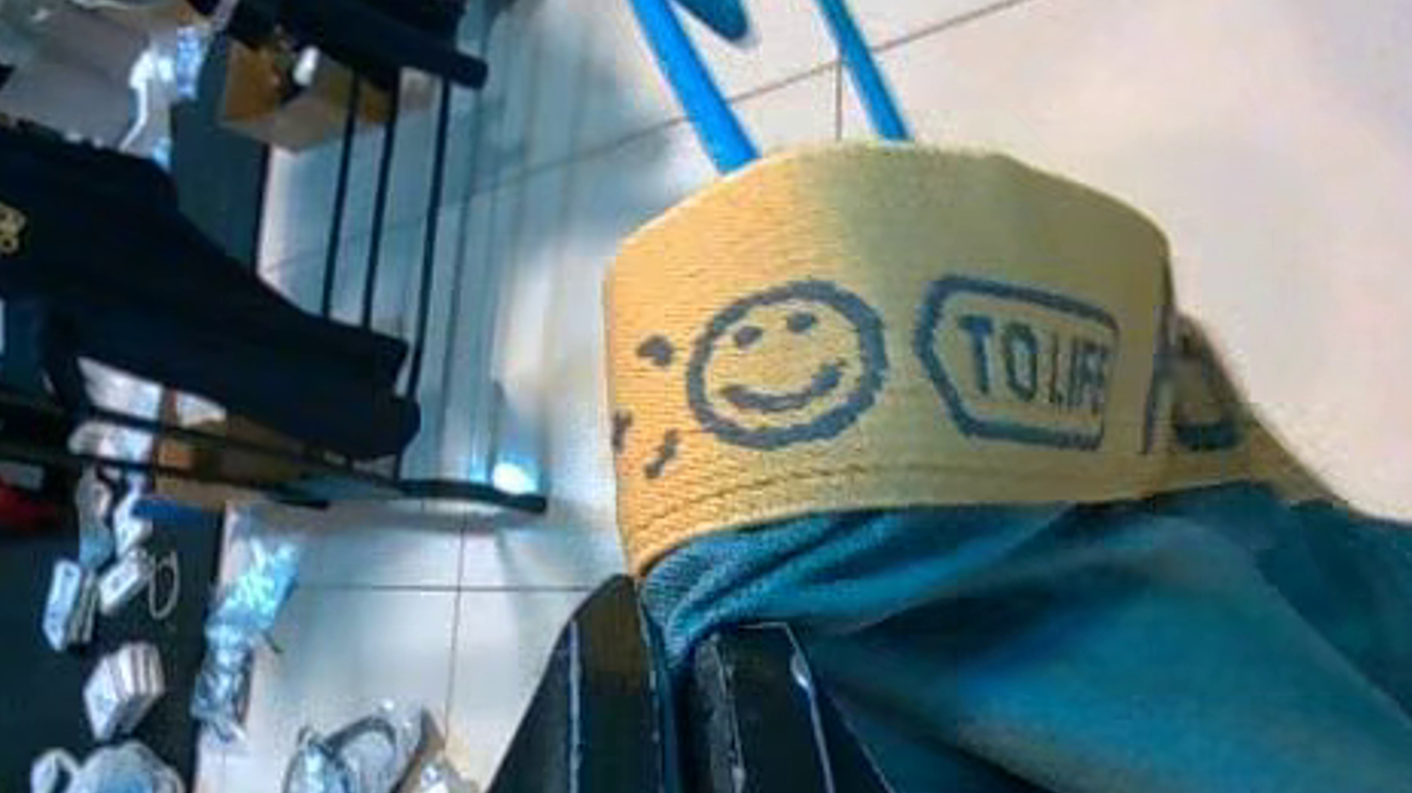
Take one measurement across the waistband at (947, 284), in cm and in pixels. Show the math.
Physical span ≈ 3.1 cm
Edge pixels: (933, 150), (972, 505)
Apparent span = √((972 − 933)² + (505 − 150)²) = 357 px
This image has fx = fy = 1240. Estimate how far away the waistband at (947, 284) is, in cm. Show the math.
Distance from the camera = focal length × physical span ÷ apparent span = 1240 × 3.1 ÷ 357 = 10.8 cm
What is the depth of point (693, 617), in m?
0.096
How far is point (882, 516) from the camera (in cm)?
9.9
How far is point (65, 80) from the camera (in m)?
1.366
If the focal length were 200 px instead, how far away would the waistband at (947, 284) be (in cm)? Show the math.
Distance from the camera = focal length × physical span ÷ apparent span = 200 × 3.1 ÷ 357 = 1.7 cm
